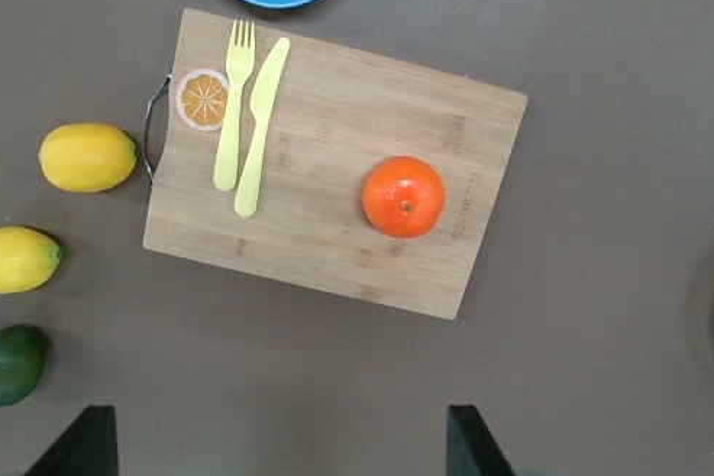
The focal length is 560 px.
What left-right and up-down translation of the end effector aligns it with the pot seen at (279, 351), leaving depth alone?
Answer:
Not in the image.
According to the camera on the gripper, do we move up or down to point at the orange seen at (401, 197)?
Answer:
Up.
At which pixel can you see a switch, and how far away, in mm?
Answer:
Not found.
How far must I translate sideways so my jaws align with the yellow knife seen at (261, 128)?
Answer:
Left by 45 mm.
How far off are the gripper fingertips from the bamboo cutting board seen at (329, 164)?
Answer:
394 mm.
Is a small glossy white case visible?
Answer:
No.
